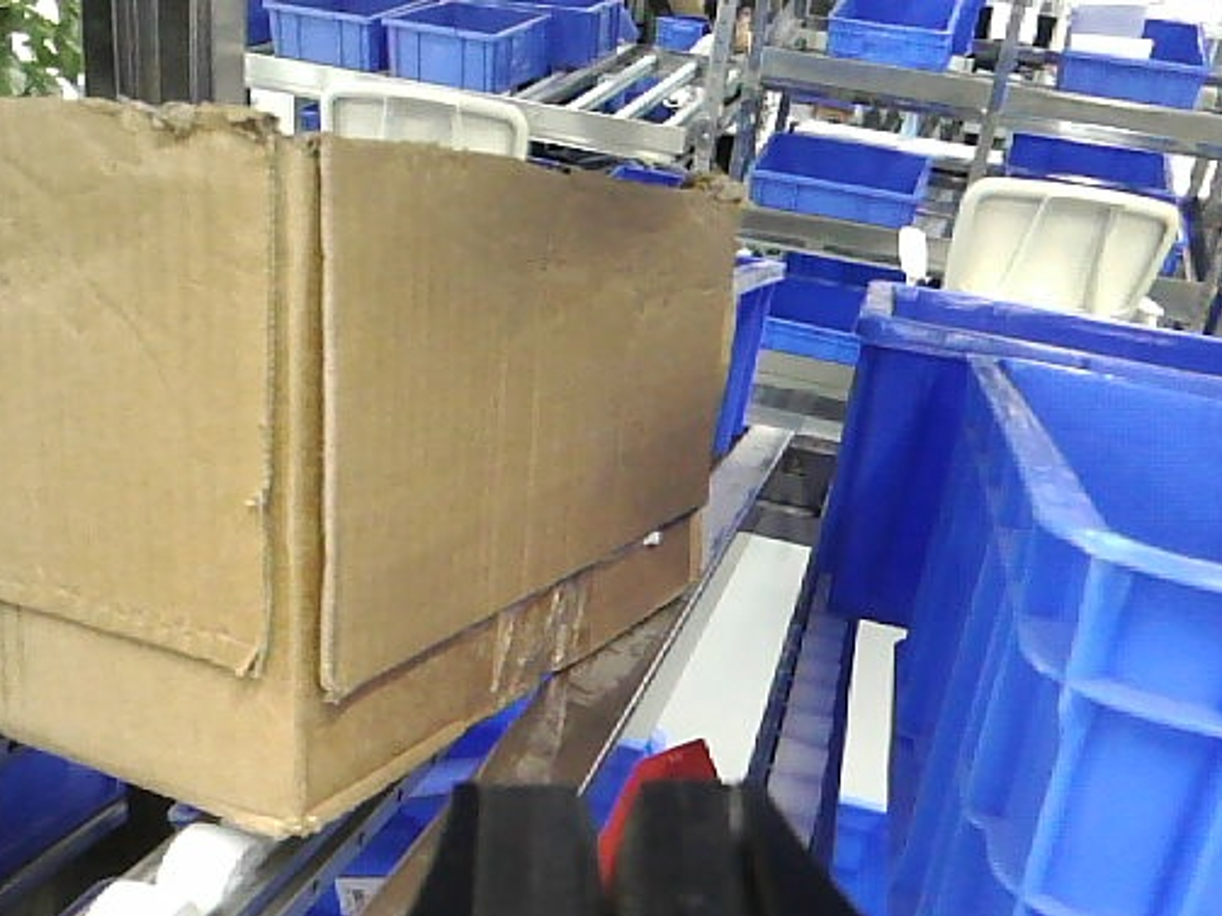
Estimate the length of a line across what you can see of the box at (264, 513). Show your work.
Real size ≈ 19.9 cm
Opposite edges: (248, 826), (284, 137)
Size in the image = √((284 - 248)² + (826 - 137)²) = 690 px
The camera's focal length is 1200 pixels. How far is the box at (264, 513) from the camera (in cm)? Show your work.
Distance from the camera = focal length × real size / size in the image = 1200 × 19.9 / 690 = 34.6 cm
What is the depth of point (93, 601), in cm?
36.1
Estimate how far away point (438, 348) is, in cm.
36.1
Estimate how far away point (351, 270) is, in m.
0.32
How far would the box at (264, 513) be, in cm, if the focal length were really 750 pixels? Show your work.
Distance from the camera = focal length × real size / size in the image = 750 × 19.9 / 690 = 21.6 cm
